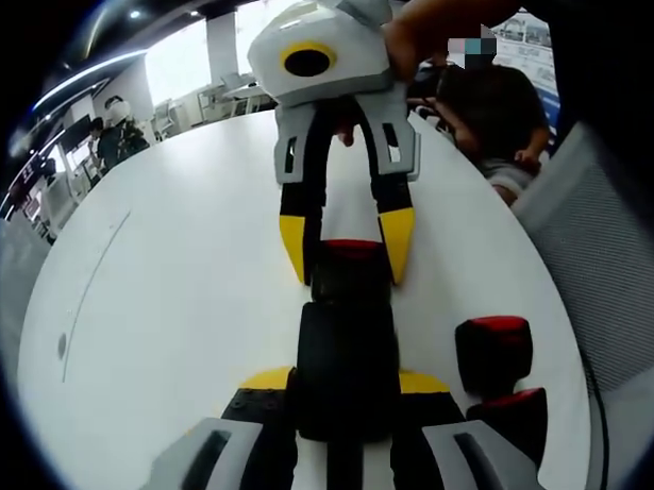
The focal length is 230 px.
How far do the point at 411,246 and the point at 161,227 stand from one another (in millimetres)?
283

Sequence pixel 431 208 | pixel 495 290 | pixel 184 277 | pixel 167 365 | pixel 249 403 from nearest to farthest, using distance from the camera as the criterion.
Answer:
pixel 249 403, pixel 167 365, pixel 495 290, pixel 184 277, pixel 431 208

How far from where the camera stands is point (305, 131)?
14.1 centimetres

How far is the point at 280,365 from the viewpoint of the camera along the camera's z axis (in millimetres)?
124

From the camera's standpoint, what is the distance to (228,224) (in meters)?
0.215

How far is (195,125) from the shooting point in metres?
3.371

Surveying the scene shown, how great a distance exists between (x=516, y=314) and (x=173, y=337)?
277 mm

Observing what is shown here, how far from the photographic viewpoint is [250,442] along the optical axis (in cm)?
4.4

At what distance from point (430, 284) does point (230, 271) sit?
16.1cm

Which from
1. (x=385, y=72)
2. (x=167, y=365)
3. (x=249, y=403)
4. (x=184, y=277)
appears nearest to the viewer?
(x=249, y=403)

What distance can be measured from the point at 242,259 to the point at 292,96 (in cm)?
13.3

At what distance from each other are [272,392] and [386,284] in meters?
0.091

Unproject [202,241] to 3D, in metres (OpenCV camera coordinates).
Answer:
(-0.125, -0.005, 0.201)

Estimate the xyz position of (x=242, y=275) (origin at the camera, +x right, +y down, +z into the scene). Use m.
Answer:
(-0.068, 0.024, 0.171)

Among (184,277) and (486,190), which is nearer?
(184,277)

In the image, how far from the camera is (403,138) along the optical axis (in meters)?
0.120

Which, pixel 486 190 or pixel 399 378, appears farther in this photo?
pixel 486 190

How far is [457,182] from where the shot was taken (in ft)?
0.844

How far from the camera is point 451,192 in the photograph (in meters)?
0.239

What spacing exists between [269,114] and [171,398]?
2.072ft

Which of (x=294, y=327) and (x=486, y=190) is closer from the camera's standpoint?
(x=294, y=327)

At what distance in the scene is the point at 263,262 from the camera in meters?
0.180

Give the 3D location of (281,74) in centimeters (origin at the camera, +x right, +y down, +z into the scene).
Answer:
(-2.7, -9.7, 9.9)
